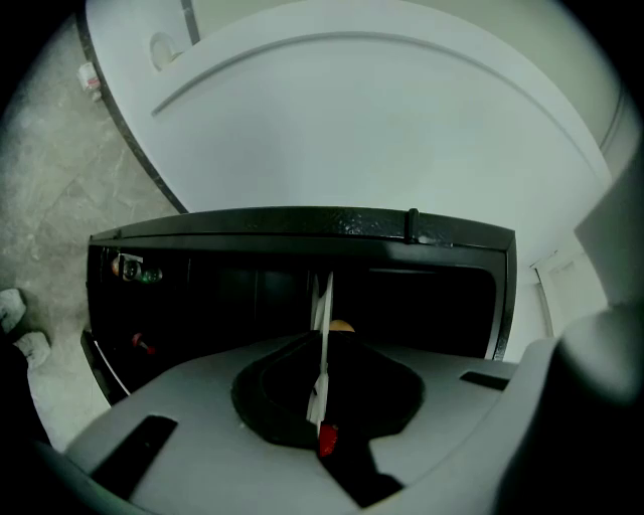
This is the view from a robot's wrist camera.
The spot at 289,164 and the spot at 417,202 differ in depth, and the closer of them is the spot at 289,164.
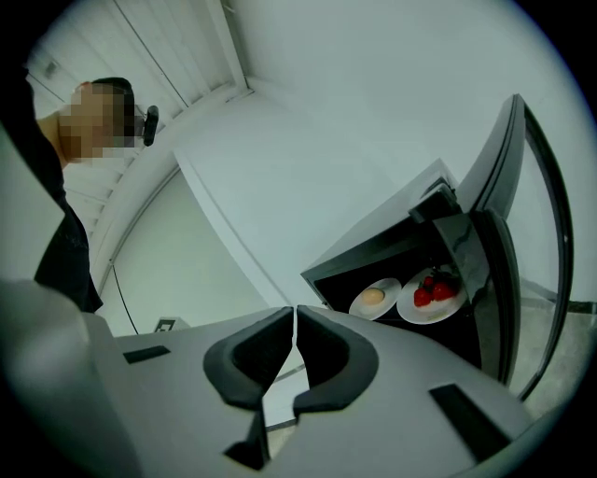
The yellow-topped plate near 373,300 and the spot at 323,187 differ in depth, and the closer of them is the yellow-topped plate near 373,300.
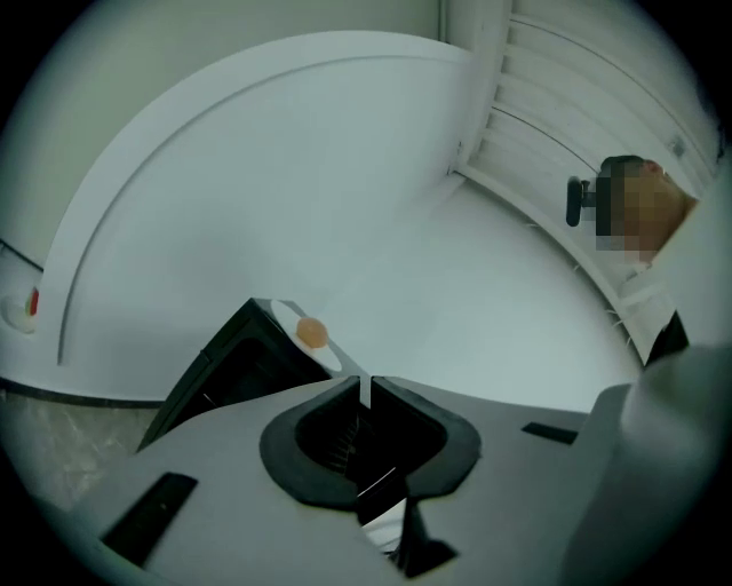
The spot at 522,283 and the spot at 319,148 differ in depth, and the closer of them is the spot at 319,148.
